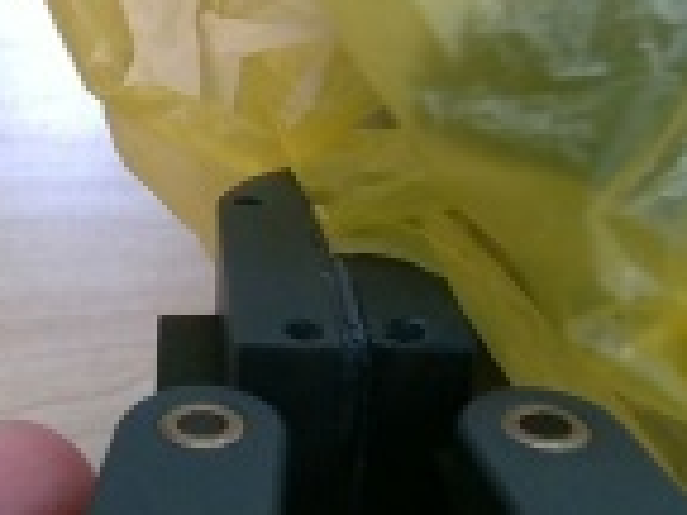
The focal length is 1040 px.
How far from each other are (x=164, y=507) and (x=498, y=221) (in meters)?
0.06

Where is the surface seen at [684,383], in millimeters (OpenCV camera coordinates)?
(33, 12, 106)

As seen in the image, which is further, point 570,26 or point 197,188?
point 197,188

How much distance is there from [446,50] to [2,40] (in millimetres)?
253

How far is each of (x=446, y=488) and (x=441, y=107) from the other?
0.117ft

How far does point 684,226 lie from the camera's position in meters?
0.10

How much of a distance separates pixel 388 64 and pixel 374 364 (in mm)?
32

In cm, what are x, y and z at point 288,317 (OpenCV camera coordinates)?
(-0.5, 0.5, 8.7)

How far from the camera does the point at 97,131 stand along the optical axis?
0.29 meters

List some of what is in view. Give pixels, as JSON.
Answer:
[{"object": "yellow film", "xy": [326, 140]}]

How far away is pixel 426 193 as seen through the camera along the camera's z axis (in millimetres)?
112

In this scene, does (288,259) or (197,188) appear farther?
(197,188)

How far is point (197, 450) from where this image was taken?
0.231 feet

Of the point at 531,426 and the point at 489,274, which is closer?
the point at 531,426

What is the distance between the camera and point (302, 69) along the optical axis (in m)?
0.13

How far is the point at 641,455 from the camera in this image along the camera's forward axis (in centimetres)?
7.5

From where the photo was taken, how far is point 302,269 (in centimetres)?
9.5

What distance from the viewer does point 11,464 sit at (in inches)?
3.02
